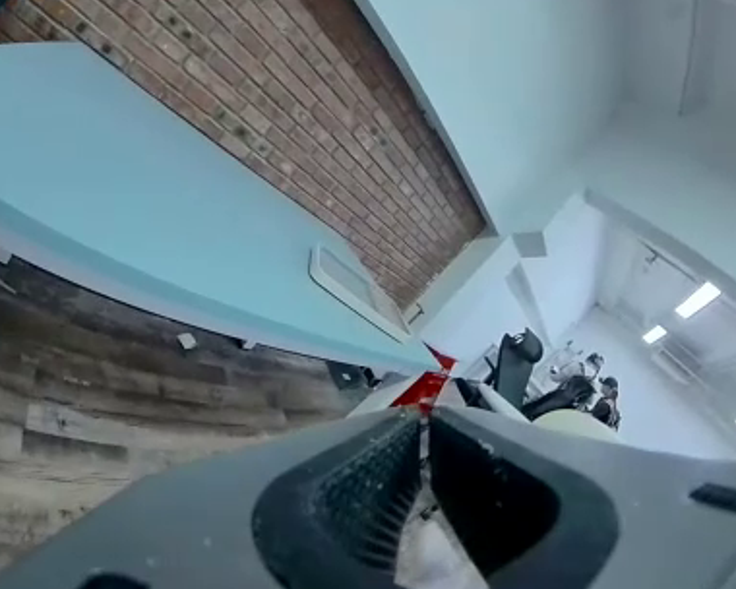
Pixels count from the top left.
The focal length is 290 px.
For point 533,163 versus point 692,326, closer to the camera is point 533,163.
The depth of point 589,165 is 1.7 m.
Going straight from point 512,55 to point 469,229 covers 1.2 m.
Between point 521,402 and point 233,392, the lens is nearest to point 233,392.
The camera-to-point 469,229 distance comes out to 1.9 m.
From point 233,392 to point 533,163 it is 2.1 m.
